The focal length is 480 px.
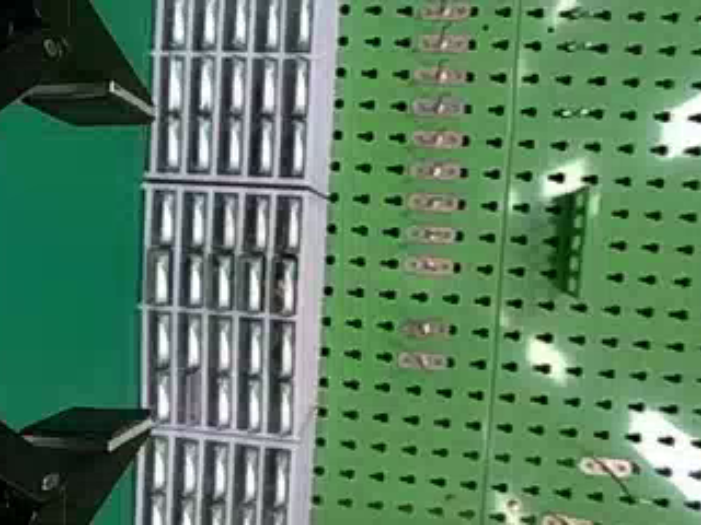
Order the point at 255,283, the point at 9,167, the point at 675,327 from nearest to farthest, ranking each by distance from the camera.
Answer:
the point at 9,167
the point at 255,283
the point at 675,327

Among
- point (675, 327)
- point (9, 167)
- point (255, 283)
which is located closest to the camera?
point (9, 167)

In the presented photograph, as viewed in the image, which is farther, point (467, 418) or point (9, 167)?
point (467, 418)

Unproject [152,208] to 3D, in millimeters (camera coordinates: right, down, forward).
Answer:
(-261, -71, 633)

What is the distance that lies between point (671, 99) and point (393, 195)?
44.3 cm

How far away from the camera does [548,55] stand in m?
0.71

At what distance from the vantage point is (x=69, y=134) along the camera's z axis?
0.52 m

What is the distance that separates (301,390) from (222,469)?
0.15m

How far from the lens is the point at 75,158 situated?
1.740 ft

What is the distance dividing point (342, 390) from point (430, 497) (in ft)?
0.74

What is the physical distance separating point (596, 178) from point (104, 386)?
0.74m

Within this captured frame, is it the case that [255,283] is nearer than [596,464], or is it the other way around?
[255,283]

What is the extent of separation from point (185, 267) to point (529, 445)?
58.3 cm

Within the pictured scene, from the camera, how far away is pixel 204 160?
0.63 m

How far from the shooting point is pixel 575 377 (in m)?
0.72

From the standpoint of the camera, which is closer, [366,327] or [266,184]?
[266,184]

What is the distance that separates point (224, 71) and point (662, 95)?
2.095ft

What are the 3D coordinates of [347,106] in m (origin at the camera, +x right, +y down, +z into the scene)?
(-0.005, -0.248, 0.753)

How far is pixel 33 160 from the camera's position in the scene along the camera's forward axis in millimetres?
483

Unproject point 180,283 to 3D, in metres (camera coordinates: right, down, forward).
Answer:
(-0.222, 0.027, 0.626)

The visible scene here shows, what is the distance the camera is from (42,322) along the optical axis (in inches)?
19.19

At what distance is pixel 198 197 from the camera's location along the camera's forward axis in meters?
0.62

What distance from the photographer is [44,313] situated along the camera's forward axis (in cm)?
49.2
